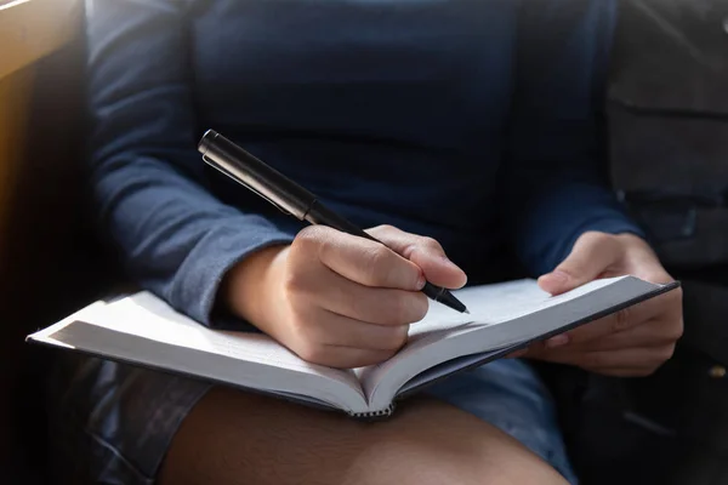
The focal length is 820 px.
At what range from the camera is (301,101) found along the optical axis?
2.56ft

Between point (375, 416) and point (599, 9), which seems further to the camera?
point (599, 9)

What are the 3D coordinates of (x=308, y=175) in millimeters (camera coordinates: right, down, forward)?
(-53, -65, 796)

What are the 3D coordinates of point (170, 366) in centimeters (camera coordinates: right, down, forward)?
(-12, 8, 50)

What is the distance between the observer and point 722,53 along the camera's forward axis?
0.80 metres

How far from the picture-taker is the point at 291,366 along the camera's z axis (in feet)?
1.69

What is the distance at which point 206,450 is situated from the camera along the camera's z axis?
0.56 meters

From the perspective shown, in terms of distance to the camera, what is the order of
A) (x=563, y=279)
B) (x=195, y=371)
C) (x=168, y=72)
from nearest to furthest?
(x=195, y=371) < (x=563, y=279) < (x=168, y=72)

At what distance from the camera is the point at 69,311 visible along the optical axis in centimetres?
81

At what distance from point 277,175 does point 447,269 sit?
13 cm

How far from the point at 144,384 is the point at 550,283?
0.31 meters

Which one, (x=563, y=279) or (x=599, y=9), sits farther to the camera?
(x=599, y=9)

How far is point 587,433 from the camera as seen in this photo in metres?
0.79

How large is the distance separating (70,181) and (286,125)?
0.22 meters

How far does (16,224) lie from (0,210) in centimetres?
4

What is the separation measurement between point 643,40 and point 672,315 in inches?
11.7

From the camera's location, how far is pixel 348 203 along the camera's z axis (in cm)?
79

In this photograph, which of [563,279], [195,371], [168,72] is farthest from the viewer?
[168,72]

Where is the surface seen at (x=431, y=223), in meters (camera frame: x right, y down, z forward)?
(0.07, -0.02, 0.82)

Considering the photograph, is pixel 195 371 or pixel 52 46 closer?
pixel 195 371

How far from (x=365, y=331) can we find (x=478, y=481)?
4.6 inches

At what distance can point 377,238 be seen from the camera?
57 centimetres

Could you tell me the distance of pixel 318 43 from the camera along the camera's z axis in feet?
2.54
